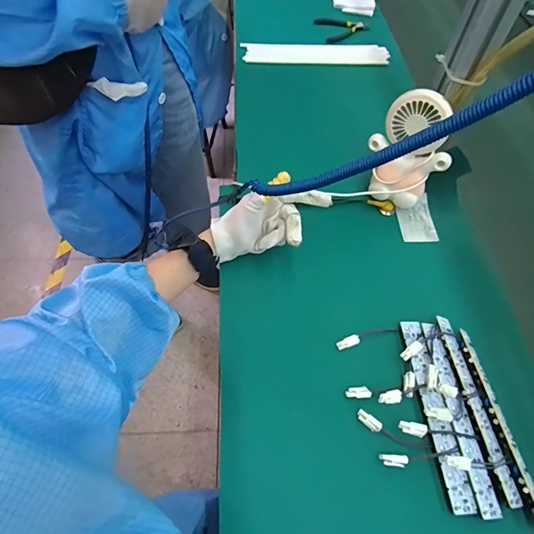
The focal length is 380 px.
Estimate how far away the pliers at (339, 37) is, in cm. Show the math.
Edges: (313, 23), (367, 28)
Actual size parallel to the image plane ≈ 12.4 cm
Apparent size = sqrt((367 - 313)^2 + (28 - 23)^2) = 54 px
Depth = focal length * actual size / apparent size = 380 * 12.4 / 54 = 87.3 cm
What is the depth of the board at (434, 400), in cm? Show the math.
Edges: (409, 322), (466, 515)
Actual size parallel to the image plane ≈ 21.3 cm
Apparent size = sqrt((466 - 409)^2 + (515 - 322)^2) = 201 px
Depth = focal length * actual size / apparent size = 380 * 21.3 / 201 = 40.3 cm
